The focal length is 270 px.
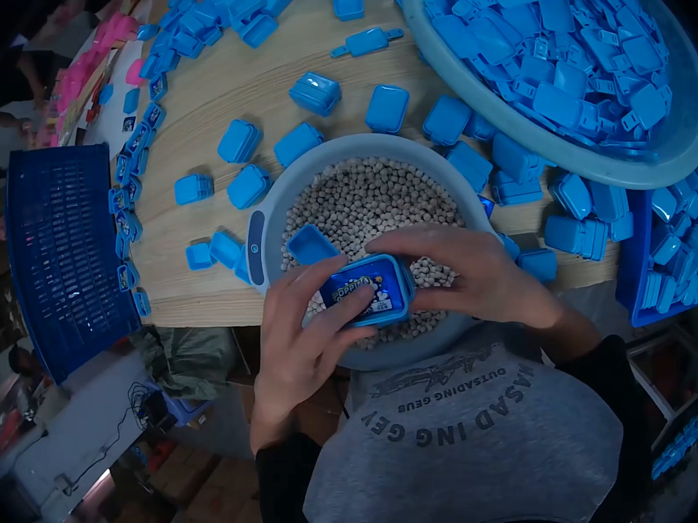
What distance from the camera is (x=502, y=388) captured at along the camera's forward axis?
0.166 meters

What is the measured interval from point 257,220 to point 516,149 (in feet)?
0.949

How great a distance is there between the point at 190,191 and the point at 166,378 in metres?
0.916

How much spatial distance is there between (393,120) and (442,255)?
0.650 feet

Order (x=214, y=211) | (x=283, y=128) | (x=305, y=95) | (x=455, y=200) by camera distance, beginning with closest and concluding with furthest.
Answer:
(x=455, y=200), (x=305, y=95), (x=283, y=128), (x=214, y=211)

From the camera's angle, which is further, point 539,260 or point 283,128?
point 283,128

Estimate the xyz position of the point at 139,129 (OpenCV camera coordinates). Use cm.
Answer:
(-42.9, -27.5, 37.3)

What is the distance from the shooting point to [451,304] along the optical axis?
0.585 feet

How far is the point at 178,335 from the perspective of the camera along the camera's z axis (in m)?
0.787

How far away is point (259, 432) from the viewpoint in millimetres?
260

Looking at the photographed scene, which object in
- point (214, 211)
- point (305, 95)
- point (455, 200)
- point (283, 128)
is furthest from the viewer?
point (214, 211)

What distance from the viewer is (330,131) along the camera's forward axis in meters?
0.330

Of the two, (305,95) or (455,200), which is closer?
(455,200)

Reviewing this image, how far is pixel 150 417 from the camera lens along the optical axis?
105.1 centimetres

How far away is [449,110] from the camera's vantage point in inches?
9.82

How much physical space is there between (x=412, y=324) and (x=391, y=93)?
0.278 m

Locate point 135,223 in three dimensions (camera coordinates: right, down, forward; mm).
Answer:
(-456, -86, 437)

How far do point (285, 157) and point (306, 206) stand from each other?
0.067 metres

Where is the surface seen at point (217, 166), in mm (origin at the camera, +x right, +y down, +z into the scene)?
(-209, -153, 373)

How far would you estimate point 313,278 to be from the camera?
0.169 metres

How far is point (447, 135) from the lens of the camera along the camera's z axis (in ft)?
0.863

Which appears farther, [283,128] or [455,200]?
[283,128]

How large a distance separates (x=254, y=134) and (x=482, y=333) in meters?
0.374
